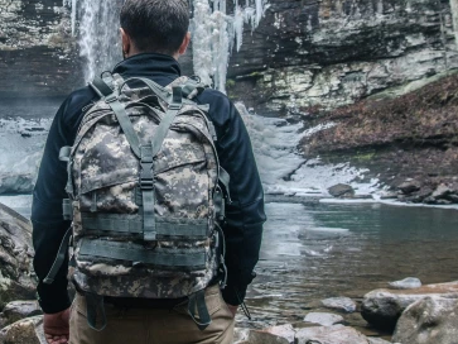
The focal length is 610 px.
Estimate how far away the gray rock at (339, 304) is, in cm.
497.3
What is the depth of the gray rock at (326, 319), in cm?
455.5
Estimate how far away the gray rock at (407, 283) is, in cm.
557.0
